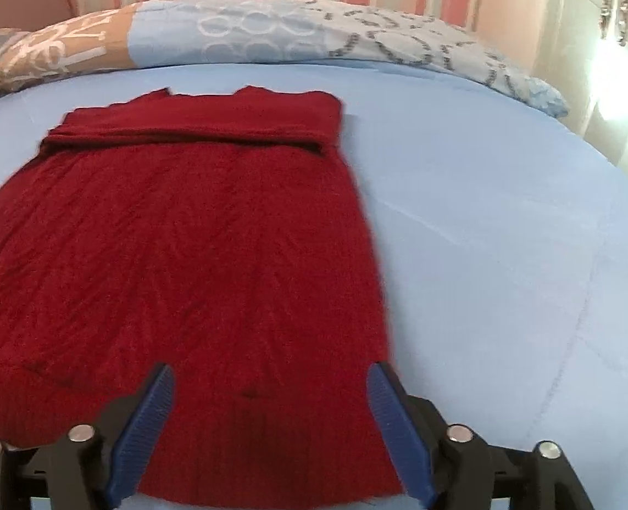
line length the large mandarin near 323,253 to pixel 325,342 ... Large mandarin not visible
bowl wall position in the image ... No bowl wall in view
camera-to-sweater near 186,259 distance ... 21.4 centimeters
